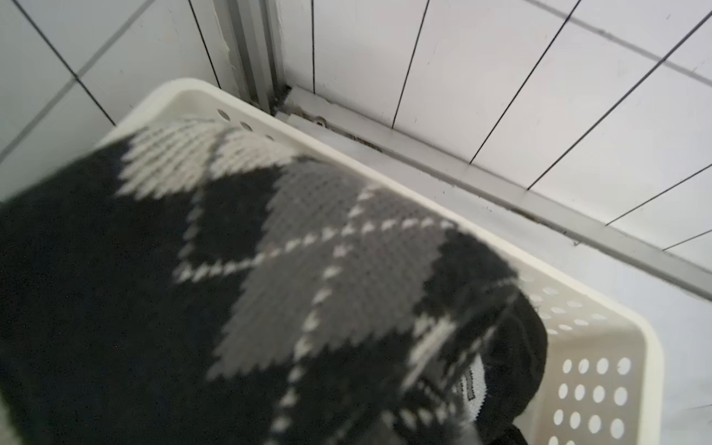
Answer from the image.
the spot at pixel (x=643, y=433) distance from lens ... 16.6 cm.
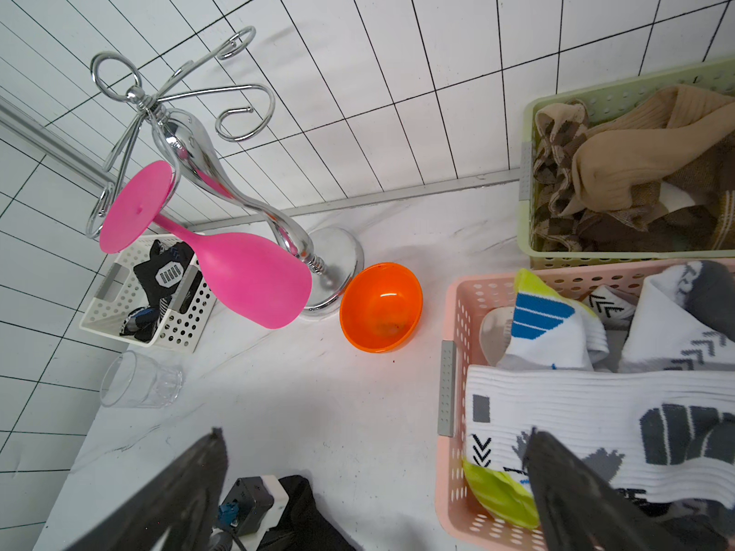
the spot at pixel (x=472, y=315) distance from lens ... 35.6 cm.
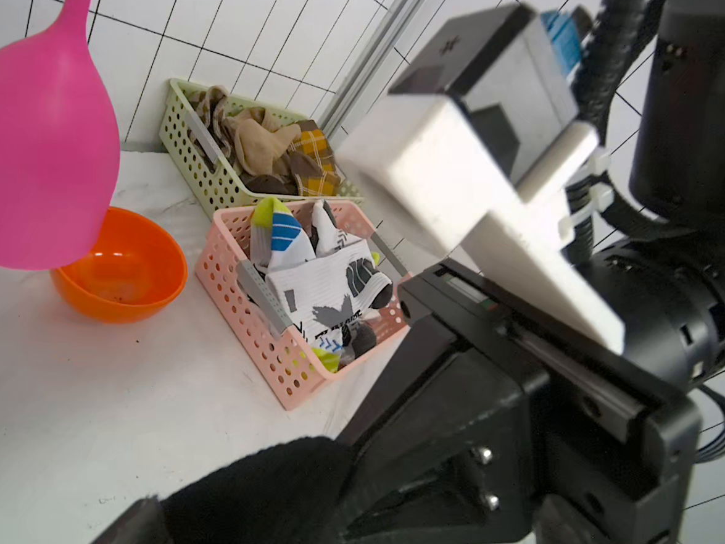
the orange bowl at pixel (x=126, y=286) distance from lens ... 38.4 cm.
